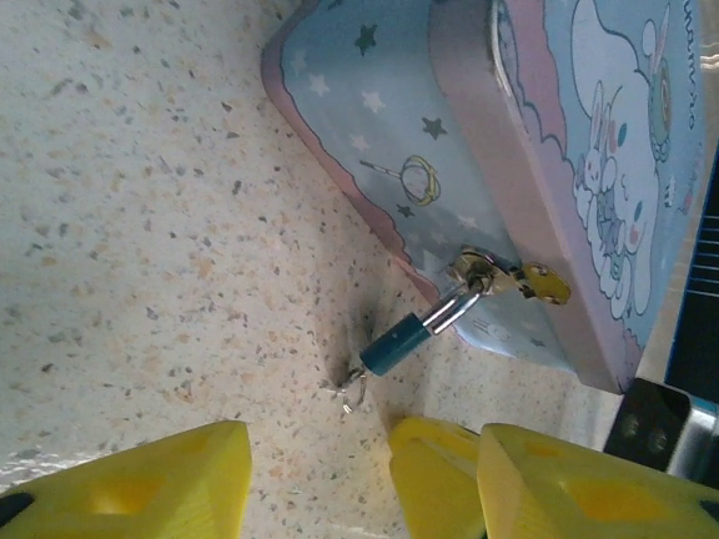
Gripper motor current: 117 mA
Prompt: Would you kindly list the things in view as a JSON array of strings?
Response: ["cartoon tin", "small teal padlock", "metal latch", "yellow gripper fingers", "speckled surface", "black and metal object at the right edge"]

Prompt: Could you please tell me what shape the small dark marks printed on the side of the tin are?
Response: Five-pointed stars

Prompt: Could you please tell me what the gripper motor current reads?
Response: 117 mA

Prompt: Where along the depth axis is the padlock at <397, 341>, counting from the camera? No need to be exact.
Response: About 17 centimeters.

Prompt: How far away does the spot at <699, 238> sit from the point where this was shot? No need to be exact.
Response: About 68 centimeters.

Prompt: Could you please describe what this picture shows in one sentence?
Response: Yellow gripper fingers are near a pastel cartoon tin with a small teal padlock on its latch, resting on a speckled surface.

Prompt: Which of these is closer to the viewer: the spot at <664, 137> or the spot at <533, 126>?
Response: The spot at <533, 126>.

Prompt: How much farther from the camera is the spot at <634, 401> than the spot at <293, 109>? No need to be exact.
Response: About 6 centimeters.

